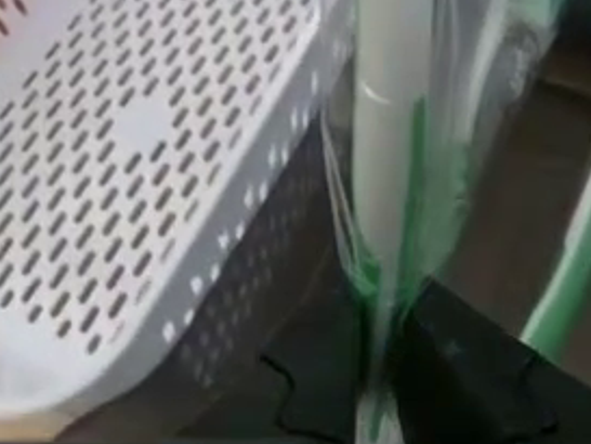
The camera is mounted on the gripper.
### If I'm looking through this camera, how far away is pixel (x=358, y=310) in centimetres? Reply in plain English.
Pixel (x=358, y=310) is at a depth of 9.2cm.

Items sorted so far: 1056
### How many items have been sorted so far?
So far, 1056 items have been sorted.

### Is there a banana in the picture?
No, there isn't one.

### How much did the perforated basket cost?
I can't tell its price from the photo.

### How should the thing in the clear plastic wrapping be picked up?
Gently, without tearing the plastic.

